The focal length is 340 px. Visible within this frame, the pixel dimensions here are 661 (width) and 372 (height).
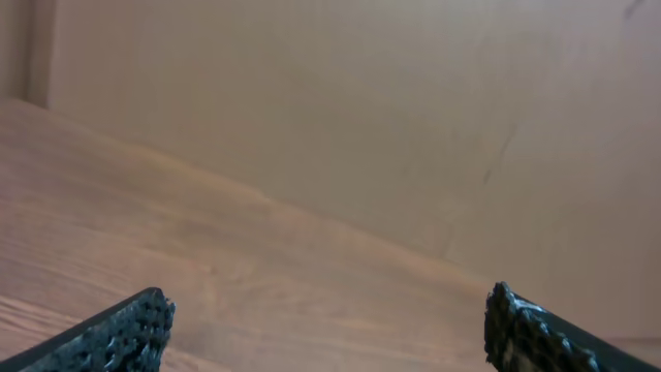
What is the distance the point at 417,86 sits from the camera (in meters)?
0.583

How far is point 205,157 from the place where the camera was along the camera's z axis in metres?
0.640

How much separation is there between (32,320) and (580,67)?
80.2cm

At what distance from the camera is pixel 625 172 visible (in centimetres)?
62.7

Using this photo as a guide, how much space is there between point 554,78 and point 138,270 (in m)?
0.691

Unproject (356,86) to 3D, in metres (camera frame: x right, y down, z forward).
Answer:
(0.044, -0.175, 0.586)

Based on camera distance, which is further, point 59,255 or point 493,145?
point 493,145

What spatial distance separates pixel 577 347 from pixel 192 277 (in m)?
0.406

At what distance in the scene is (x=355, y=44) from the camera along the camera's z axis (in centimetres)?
56.2

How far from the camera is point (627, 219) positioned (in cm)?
66.1

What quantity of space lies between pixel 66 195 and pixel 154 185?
0.386 ft

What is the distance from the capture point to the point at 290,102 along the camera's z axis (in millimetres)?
600

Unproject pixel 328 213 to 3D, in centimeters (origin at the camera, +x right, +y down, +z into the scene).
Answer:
(-0.5, 5.3, 67.5)

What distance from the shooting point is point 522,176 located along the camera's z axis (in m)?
0.636

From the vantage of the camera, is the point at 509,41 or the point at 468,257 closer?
the point at 509,41

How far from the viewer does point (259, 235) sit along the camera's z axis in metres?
0.528

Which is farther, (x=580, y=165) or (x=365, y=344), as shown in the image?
(x=580, y=165)
